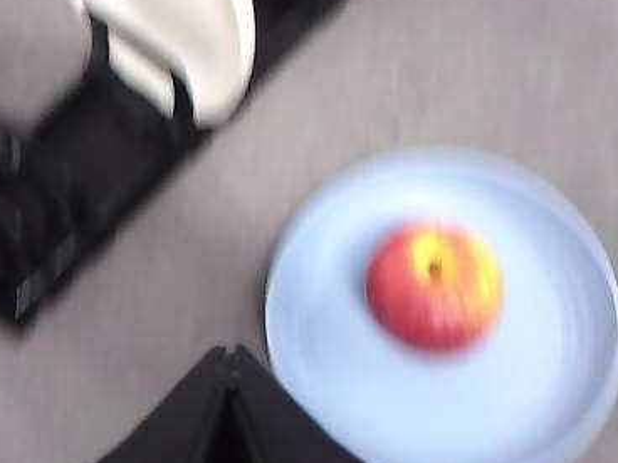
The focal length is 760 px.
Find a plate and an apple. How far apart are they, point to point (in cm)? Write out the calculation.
Plate: at (467, 430), depth ≈ 44.1 cm
Apple: at (434, 274), depth ≈ 45.8 cm
Offset in the image plane ≈ 9.0 cm
Depth offset = 45.8 - 44.1 = 1.7 cm
Total distance = √(offset in the image plane² + depth offset²) = √(9.0² + 1.7²) = 9.2 cm
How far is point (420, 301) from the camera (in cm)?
45.4
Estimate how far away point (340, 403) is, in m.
0.461
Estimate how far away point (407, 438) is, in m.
0.445
